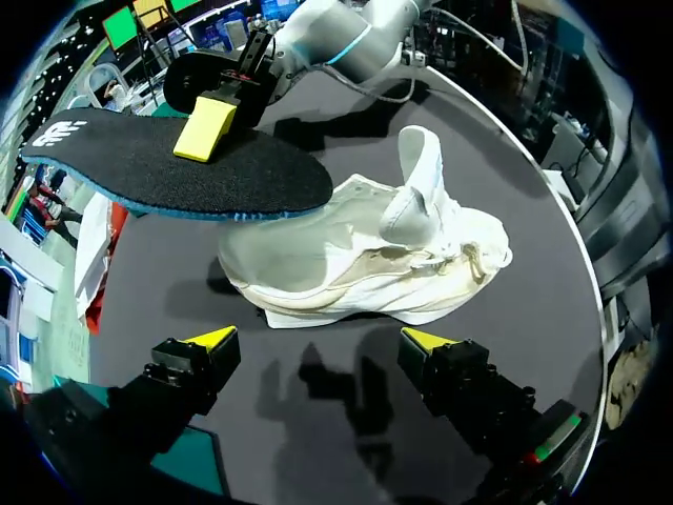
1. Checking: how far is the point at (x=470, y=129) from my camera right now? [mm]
356 mm
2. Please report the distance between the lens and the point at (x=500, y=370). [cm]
16.7 cm
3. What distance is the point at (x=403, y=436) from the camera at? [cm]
15.8 cm
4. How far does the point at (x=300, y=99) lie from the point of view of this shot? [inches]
19.1 in
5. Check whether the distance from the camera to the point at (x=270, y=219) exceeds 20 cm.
no
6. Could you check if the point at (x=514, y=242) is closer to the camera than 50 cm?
yes
